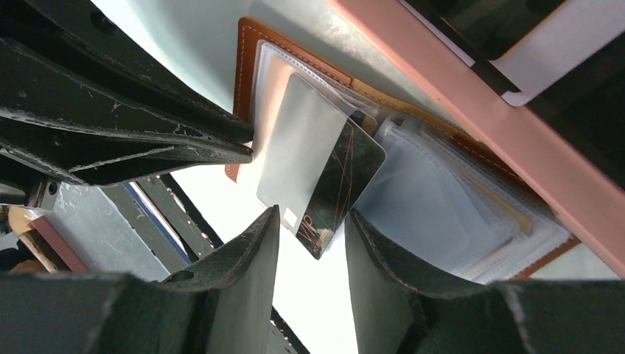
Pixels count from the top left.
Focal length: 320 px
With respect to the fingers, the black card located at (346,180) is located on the right.
